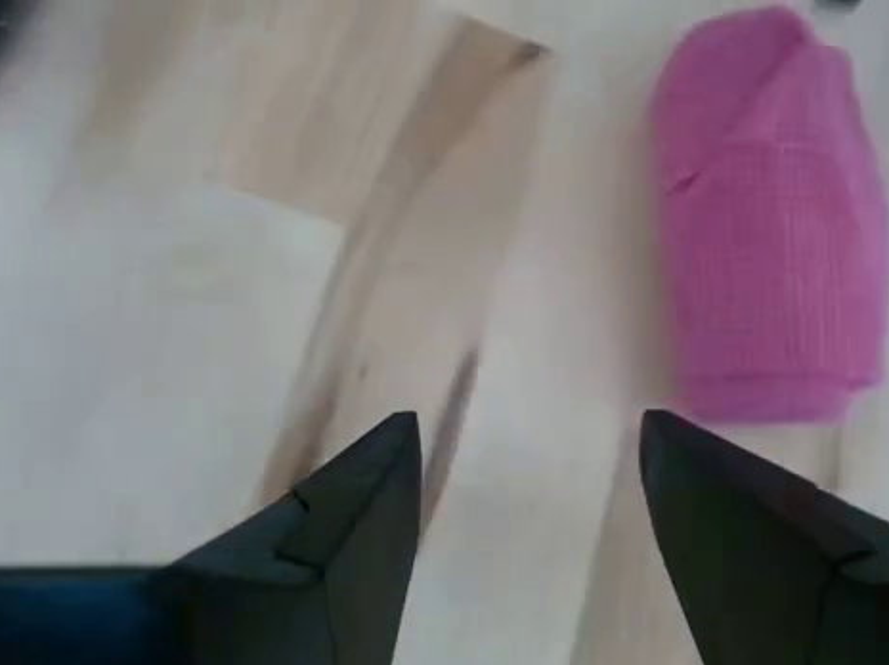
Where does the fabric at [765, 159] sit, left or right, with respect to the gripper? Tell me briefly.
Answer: Right, I think.
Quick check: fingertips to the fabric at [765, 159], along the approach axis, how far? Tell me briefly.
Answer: 0.066 meters in the pointing direction.
